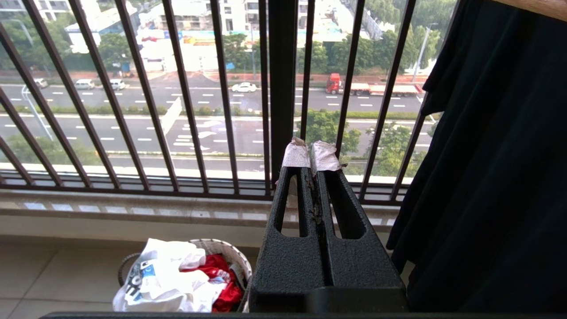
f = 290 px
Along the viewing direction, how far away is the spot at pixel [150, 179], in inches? Looks like 47.0 inches.
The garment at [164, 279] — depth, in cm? Approximately 76.7 centimeters.
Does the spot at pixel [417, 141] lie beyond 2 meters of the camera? nope
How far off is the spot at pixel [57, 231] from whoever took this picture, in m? 1.267 meters from the camera.
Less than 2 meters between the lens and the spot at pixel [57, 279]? yep
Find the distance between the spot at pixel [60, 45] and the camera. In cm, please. Around 84.1 centimeters.
